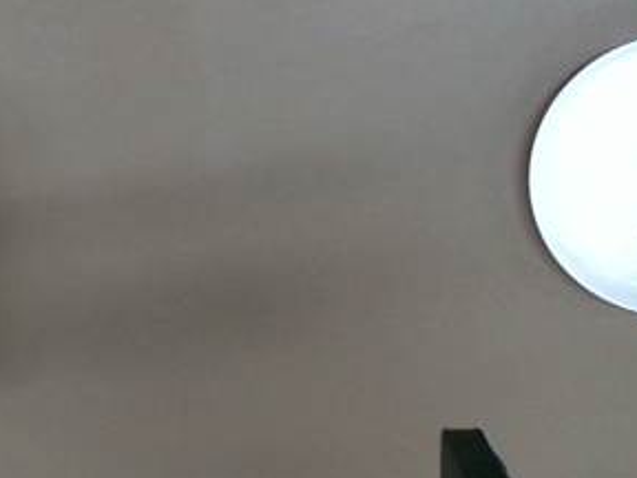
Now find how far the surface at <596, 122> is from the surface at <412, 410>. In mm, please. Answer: Roughly 238 mm
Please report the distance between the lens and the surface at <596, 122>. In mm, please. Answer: Roughly 576 mm
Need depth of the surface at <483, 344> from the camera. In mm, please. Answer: Roughly 622 mm
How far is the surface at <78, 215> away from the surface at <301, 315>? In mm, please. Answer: Roughly 179 mm
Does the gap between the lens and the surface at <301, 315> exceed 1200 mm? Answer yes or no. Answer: No
